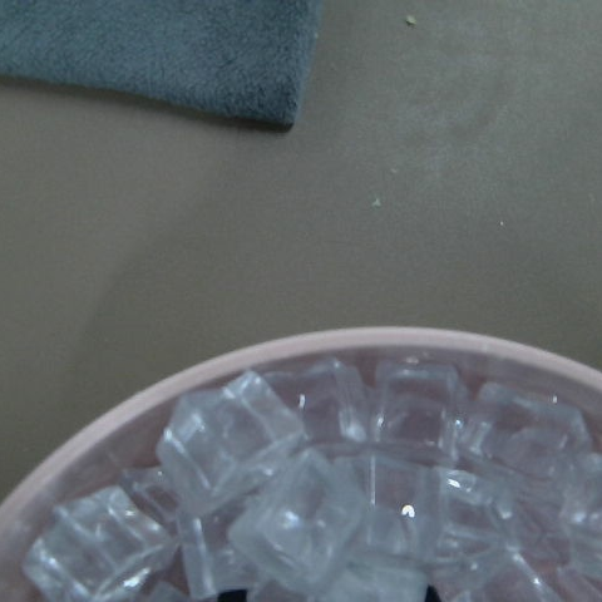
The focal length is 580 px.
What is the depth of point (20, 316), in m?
0.210
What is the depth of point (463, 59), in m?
0.215
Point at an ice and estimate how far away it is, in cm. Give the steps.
Location: (230, 435)
Edge pixels: (165, 471), (285, 406)
Size in the image = √((285 - 165)² + (471 - 406)²) = 136 px
True size ≈ 3.5 cm
Depth = focal length · true size / size in the image = 580 · 3.5 / 136 = 14.9 cm
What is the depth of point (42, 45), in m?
0.199
